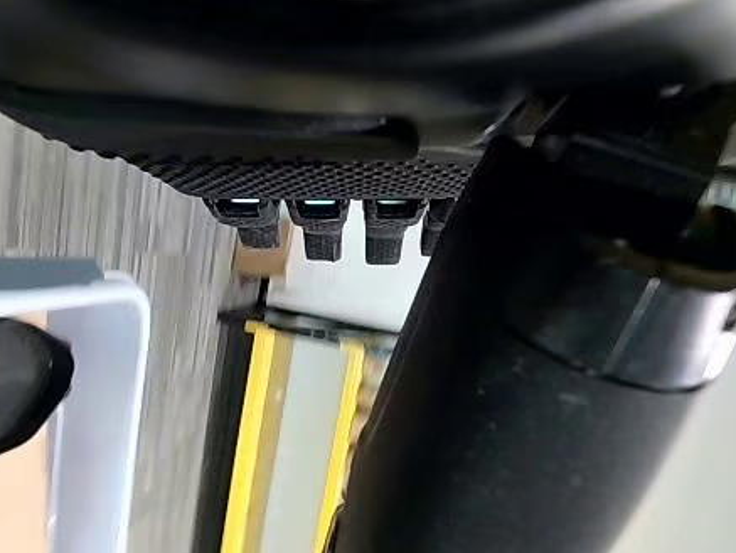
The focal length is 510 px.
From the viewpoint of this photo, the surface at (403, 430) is 8cm away.
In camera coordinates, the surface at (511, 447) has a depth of 7cm.
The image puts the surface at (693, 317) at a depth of 6cm.
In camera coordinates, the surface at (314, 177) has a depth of 9cm.
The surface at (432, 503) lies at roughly 8cm from the camera.
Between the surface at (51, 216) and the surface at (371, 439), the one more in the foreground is the surface at (371, 439).
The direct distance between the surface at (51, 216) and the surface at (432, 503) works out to 108cm.
